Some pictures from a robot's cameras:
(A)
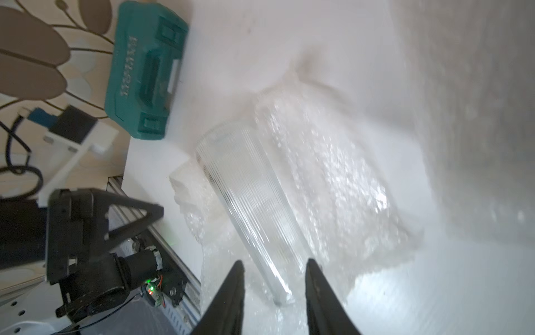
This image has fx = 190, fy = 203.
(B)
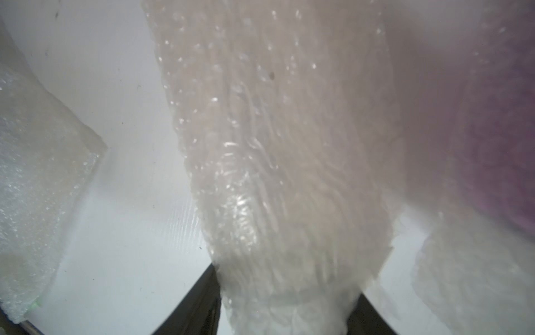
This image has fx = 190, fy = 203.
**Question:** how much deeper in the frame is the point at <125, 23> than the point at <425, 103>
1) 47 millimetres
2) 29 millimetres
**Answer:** 1

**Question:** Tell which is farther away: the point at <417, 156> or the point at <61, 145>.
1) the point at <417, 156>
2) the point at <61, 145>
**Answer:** 2

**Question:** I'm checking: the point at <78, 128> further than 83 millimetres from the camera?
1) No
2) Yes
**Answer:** 2

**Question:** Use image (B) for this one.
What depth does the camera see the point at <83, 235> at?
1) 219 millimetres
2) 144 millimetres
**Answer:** 1

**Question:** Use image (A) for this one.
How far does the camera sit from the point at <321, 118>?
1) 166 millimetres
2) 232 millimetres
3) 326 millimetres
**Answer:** 2

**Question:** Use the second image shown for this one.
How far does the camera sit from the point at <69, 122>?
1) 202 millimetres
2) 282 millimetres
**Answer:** 1

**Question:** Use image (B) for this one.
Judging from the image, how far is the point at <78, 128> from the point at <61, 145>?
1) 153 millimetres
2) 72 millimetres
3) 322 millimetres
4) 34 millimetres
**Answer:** 4

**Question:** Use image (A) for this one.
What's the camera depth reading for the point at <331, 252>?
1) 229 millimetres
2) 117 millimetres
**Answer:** 1

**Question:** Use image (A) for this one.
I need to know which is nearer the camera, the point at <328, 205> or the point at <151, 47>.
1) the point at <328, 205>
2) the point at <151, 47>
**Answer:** 1

